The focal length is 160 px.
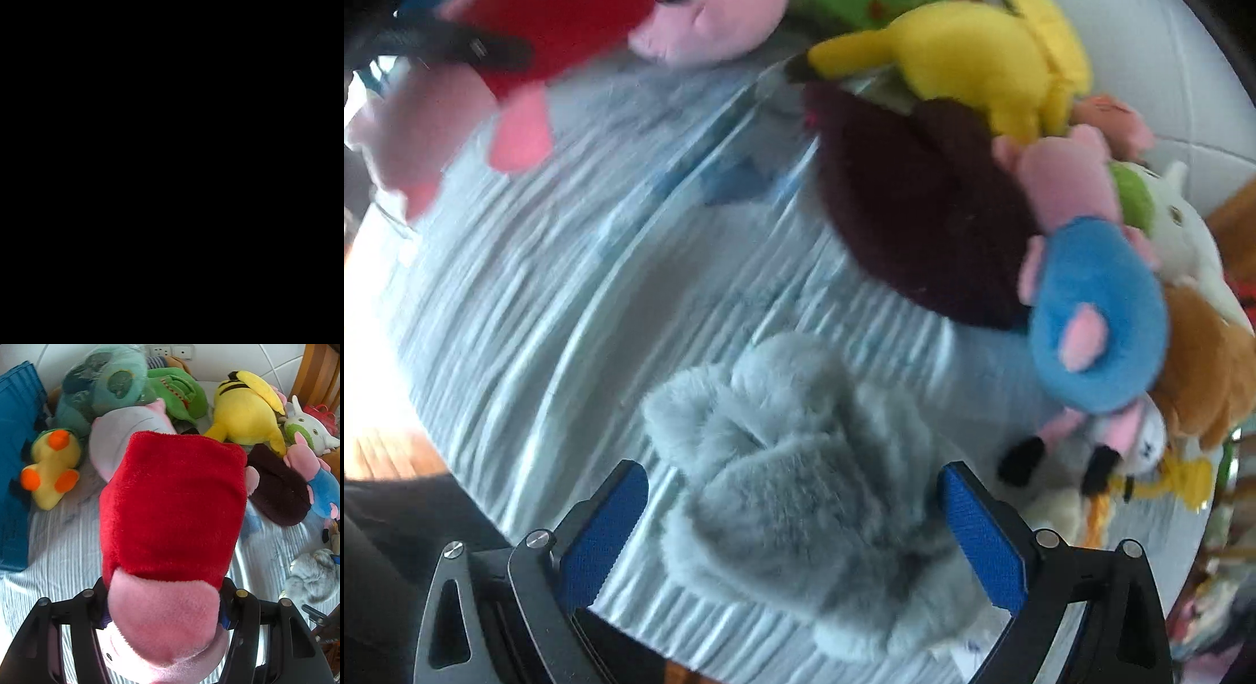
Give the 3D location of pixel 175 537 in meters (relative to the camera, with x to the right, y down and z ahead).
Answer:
(0.002, 0.012, 0.077)

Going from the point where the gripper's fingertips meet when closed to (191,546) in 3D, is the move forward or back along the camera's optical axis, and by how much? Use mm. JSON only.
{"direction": "back", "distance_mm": 52}

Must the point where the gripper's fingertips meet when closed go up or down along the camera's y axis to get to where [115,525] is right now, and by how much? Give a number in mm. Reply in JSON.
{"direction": "up", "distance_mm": 35}

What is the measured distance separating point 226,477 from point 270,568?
0.760 ft

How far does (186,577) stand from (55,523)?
29.9 cm

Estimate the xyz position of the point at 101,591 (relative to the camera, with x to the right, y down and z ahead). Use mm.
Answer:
(-39, 44, 78)

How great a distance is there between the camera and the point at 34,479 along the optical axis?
20.7cm

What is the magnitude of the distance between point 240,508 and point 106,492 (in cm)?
7.8

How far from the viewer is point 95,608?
0.067m

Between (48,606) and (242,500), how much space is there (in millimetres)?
122

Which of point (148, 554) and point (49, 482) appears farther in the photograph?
point (49, 482)

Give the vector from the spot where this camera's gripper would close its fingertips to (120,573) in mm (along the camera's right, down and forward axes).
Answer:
(-20, -10, -53)

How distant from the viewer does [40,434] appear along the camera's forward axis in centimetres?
23.3

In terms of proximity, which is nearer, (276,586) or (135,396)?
(276,586)

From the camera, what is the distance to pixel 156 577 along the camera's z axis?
0.073 meters

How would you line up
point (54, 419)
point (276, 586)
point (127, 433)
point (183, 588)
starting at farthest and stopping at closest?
point (54, 419) > point (276, 586) > point (127, 433) > point (183, 588)

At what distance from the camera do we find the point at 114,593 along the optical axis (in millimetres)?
71

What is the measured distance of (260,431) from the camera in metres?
0.251

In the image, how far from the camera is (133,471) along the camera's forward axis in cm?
8.4

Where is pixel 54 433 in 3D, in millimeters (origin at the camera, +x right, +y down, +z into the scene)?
(-225, -164, 225)

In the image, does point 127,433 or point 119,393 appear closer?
point 127,433

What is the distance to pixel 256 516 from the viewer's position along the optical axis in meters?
0.263

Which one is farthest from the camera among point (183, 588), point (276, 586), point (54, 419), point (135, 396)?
point (54, 419)

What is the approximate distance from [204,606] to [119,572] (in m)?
0.046

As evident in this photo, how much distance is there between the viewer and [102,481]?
11.53 inches

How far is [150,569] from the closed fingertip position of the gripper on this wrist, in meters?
0.057

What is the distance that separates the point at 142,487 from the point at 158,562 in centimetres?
3.9
